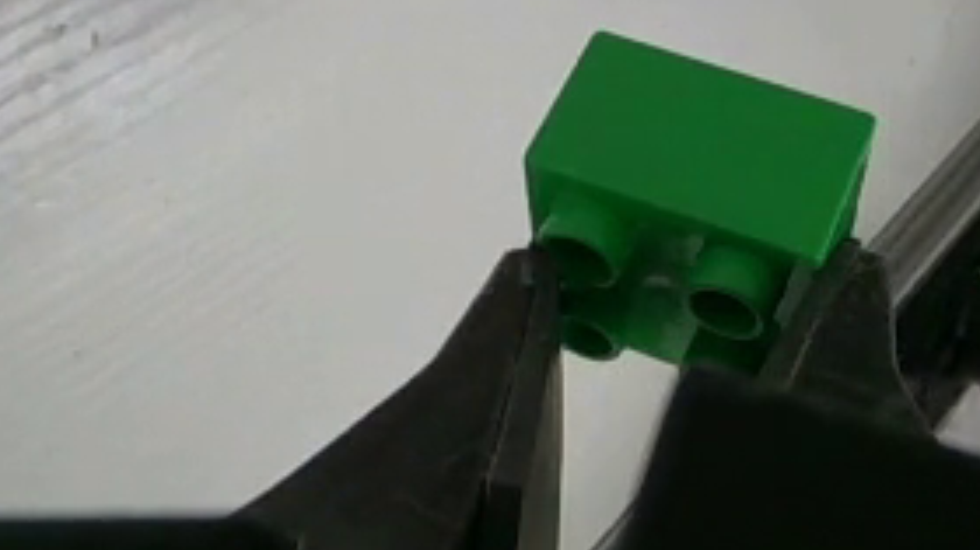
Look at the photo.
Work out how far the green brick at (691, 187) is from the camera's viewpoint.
~5 inches
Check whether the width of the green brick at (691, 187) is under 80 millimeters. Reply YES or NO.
YES
